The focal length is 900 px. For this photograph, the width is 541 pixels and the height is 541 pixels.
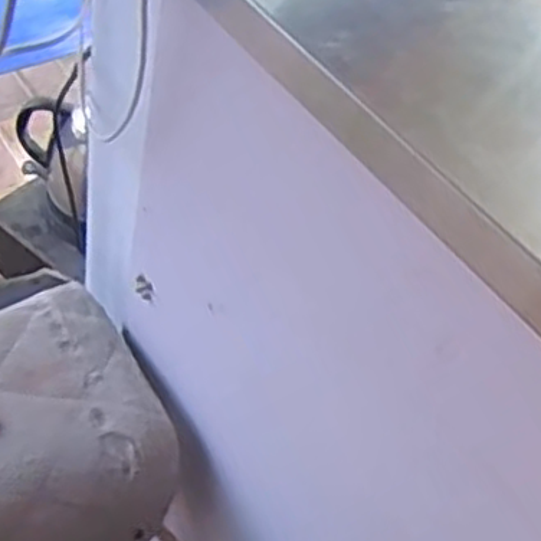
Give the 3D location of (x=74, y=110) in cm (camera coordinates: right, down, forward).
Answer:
(-24.0, -19.6, 107.7)

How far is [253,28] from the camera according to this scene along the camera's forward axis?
0.58m

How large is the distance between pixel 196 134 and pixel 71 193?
53.2 centimetres

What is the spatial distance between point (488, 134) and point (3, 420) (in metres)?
0.50

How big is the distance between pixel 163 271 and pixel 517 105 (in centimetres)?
40.0

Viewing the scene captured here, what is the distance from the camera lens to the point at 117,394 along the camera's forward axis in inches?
31.29

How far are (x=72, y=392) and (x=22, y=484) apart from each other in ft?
0.30

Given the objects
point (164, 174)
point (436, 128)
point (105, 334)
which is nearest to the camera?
point (436, 128)

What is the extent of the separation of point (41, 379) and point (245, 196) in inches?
10.09

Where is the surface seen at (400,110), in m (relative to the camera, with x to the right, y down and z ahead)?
(0.065, -0.081, 0.454)

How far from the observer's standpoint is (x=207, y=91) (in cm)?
63.3

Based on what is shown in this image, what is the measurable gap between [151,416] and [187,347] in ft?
0.22

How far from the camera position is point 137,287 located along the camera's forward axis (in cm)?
79.7

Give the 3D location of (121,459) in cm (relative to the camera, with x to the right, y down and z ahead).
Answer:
(-12.6, 15.8, 76.8)

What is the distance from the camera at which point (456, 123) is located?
43.0 centimetres

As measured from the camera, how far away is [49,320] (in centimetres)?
82.7

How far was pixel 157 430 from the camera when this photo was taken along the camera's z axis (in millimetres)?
783

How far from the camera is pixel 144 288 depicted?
31.34 inches

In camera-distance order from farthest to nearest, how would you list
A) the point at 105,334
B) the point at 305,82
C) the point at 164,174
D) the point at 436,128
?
the point at 105,334 > the point at 164,174 > the point at 305,82 > the point at 436,128

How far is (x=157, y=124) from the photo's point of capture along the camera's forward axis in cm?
68.2

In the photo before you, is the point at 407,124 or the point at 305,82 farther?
the point at 305,82

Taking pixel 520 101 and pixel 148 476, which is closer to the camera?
pixel 520 101

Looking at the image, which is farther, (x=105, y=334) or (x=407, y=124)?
(x=105, y=334)
